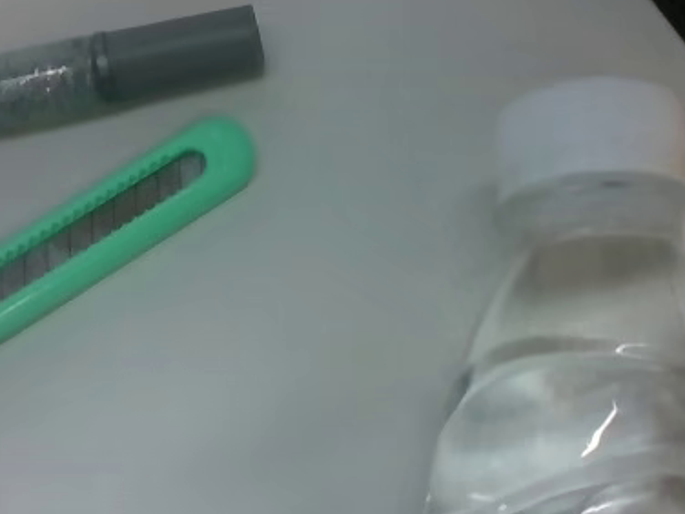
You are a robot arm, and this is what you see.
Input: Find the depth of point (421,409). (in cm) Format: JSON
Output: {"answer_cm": 20.7}
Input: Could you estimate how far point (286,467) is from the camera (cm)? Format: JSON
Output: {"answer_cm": 20.5}
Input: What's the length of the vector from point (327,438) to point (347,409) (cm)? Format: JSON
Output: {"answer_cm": 0.7}
